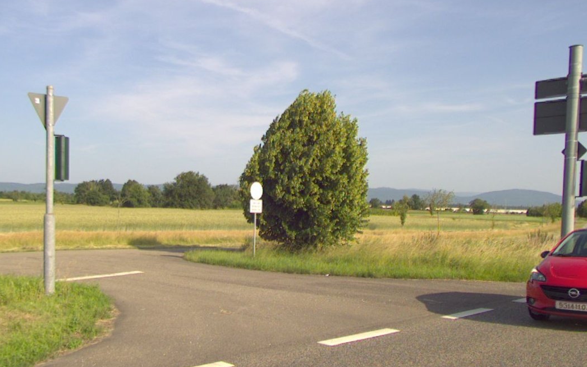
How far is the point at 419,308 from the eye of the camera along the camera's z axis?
10177 millimetres

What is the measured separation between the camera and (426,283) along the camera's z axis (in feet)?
46.2

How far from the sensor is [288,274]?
53.0 ft

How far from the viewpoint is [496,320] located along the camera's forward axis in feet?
29.8

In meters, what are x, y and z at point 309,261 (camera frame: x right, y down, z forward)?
(0.49, 2.41, 18.00)

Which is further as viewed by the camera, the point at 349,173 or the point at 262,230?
the point at 262,230

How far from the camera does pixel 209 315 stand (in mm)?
9034

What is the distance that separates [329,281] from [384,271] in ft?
8.18

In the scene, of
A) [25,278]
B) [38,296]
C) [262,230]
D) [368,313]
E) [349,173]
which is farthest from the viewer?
[262,230]

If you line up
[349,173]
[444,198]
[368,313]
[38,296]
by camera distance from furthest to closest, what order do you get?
[444,198]
[349,173]
[38,296]
[368,313]

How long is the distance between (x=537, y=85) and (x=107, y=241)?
77.9 ft

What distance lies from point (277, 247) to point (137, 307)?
12.9 m

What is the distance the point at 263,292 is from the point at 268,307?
201 centimetres

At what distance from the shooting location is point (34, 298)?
393 inches

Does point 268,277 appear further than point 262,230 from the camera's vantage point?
No

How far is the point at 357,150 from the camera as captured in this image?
22.7 metres

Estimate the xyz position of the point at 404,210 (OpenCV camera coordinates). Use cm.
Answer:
(1371, 329, 7215)

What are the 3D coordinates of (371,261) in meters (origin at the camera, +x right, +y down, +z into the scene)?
(2.43, 2.40, 18.05)

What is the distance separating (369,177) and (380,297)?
41.7ft

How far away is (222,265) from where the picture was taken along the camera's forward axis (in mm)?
18281

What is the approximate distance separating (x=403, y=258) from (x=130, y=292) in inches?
337

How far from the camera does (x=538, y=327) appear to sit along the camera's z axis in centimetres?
846

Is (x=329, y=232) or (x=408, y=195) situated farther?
(x=408, y=195)
